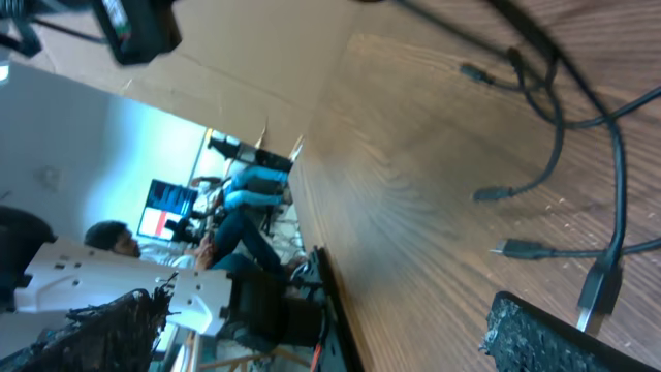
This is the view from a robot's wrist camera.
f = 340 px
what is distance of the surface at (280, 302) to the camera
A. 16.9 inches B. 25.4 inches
A. 16.9 inches
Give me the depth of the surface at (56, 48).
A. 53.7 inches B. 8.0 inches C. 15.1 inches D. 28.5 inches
D. 28.5 inches
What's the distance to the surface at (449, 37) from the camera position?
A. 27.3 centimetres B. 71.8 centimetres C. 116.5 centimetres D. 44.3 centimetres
D. 44.3 centimetres
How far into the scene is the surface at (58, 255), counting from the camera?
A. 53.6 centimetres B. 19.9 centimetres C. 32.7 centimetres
C. 32.7 centimetres
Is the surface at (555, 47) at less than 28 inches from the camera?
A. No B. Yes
B. Yes
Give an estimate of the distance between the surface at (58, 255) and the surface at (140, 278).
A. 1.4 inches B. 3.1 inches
B. 3.1 inches
